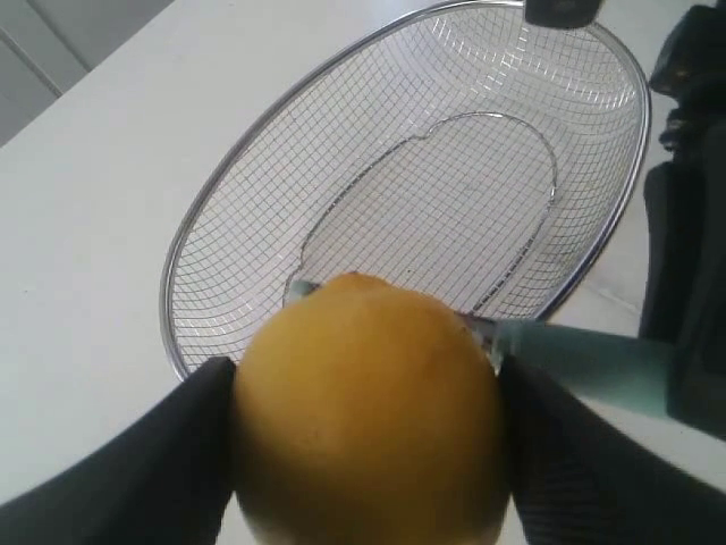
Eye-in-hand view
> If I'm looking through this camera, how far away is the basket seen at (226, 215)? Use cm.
About 34.6 centimetres.
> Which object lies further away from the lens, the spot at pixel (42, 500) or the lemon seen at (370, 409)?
My answer is the lemon seen at (370, 409).
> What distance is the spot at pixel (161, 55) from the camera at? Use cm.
Looks like 51.8 centimetres.
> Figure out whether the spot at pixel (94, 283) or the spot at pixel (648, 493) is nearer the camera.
Should be the spot at pixel (648, 493).
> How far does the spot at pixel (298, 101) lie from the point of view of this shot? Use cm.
The depth is 36.0 centimetres.
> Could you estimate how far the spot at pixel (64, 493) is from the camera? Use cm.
Approximately 7.0 centimetres.
